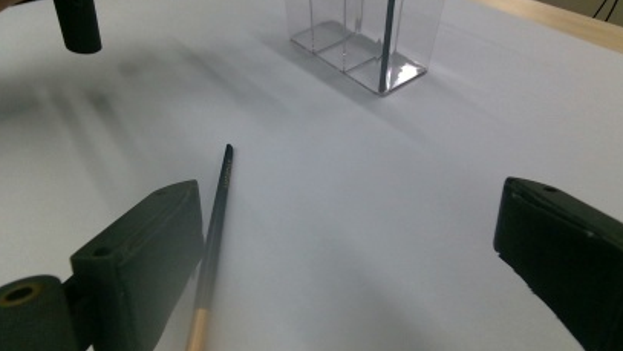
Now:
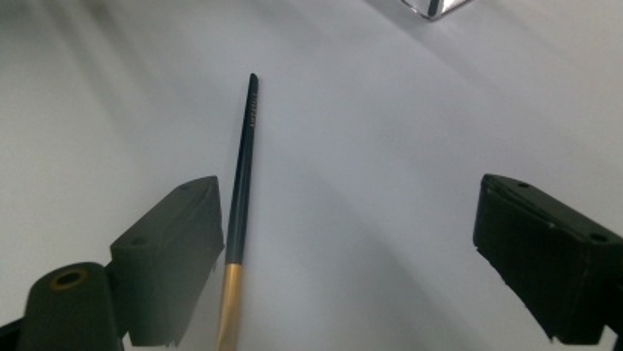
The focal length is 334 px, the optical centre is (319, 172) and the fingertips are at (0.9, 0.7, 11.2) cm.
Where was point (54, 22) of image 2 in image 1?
[59, 112]
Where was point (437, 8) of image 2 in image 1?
[385, 86]
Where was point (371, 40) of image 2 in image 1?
[331, 113]
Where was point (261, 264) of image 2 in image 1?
[232, 308]
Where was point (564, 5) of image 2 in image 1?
[491, 81]
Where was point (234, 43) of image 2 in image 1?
[214, 121]
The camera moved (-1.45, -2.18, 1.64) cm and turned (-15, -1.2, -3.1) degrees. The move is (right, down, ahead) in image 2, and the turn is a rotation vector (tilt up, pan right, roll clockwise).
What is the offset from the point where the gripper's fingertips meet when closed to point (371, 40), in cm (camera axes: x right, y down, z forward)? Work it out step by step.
Match in image 1: (331, 113)
Lens distortion: small
Corrected for the turn = (331, 113) rotated by (15, 1.2, 3.1) degrees = (345, 17)
Shift in x = 345 − 371 = -26 px
Pixels from centre = 345 − 319 = 26 px
Depth = (focal length × move right − pixels from centre × move ahead) / shift = (334 × (-1.45) − 26 × 1.64) / (-26) = (-484.3 − 42.64) / (-26) = -526.94 / (-26) = 20.3 cm
Right of the camera = (x − centre x) × depth / focal length = (371 − 319) × 20.3 / 334 = 3.2 cm
Down from the camera = (y − centre y) × depth / focal length = (40 − 172) × 20.3 / 334 = -8.0 cm
From the fingertips = (right, down, depth) − fingertips = (3.2, -8.0, 20.3) − (0.9, 0.7, 11.2) = (2.3, -8.7, 9.1) cm
Between the fingers? no
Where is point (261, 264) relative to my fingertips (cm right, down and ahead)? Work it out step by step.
Match in image 1: (232, 308)
Lens distortion: small
Corrected for the turn = (232, 308) rotated by (15, 1.2, 3.1) degrees = (240, 209)
Shift in y = 209 − 264 = -55 px
Pixels from centre = 209 − 172 = 37 px
Depth = (focal length × move down − pixels from centre × move ahead) / shift = (334 × (-2.18) − 37 × 1.64) / (-55) = (-728.12 − 60.68) / (-55) = -788.8 / (-55) = 14.3 cm
Right of the camera = (x − centre x) × depth / focal length = (261 − 319) × 14.3 / 334 = -2.5 cm
Down from the camera = (y − centre y) × depth / focal length = (264 − 172) × 14.3 / 334 = 3.9 cm
From the fingertips = (right, down, depth) − fingertips = (-2.5, 3.9, 14.3) − (0.9, 0.7, 11.2) = (-3.4, 3.2, 3.1) cm
Between the fingers? no
